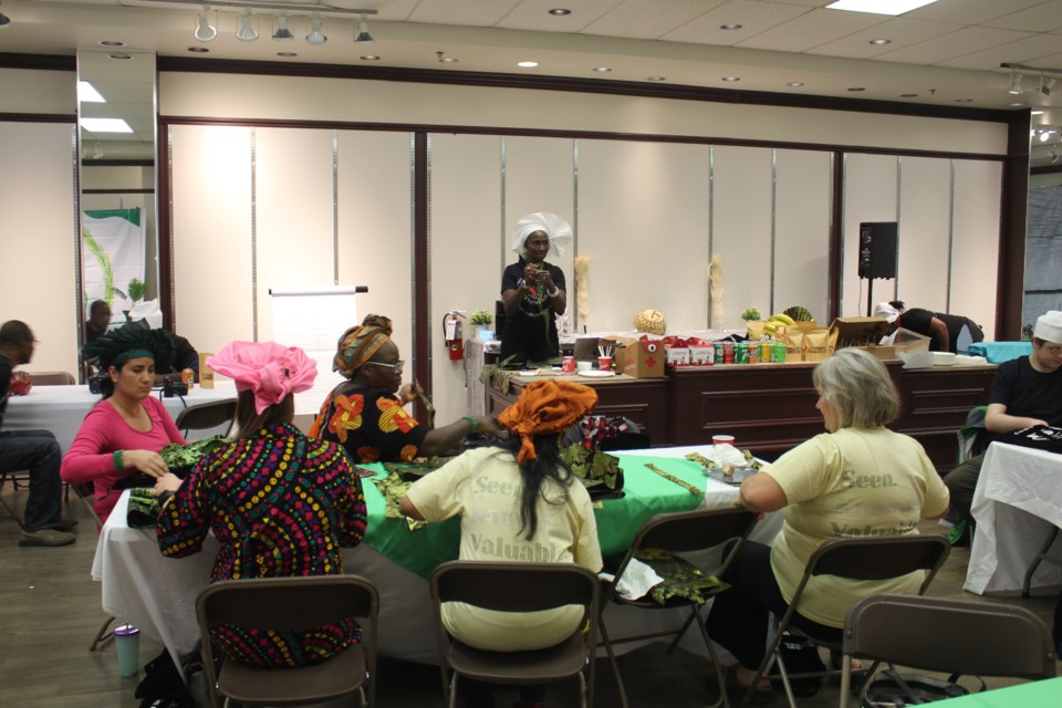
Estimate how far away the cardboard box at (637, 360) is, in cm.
549.6
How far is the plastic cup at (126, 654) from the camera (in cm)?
316.8
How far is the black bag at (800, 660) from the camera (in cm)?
309.2
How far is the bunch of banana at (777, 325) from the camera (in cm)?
657.2
